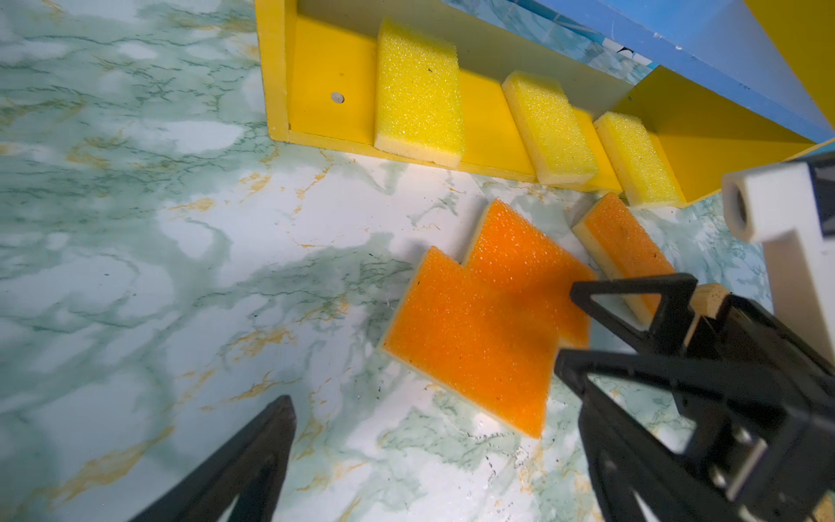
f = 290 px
In the tool frame, what's the up-or-down component of the offset to the pale yellow sponge at <419, 125> from the tool axis? Use centimetres.
Up: 6.4 centimeters

Quick check: fingertips to the pale yellow sponge at <419, 125>, along the approach axis, how far? Use centimetres.
Approximately 17.2 centimeters

lateral offset of the pale yellow sponge at <419, 125> from the gripper fingers? Use centimetres.
Left: 0.9 centimeters

